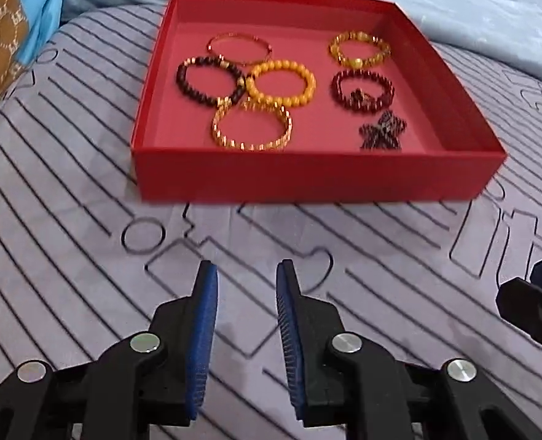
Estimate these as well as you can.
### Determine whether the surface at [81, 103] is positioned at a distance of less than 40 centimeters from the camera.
Yes.

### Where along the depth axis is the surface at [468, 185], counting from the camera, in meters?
0.240 meters.

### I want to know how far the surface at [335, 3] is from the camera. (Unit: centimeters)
34.7 centimeters.

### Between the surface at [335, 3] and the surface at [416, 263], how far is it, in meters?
0.282 meters.

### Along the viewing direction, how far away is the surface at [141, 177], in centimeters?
19.9 centimeters.

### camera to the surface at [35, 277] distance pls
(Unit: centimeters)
18.2 centimeters.

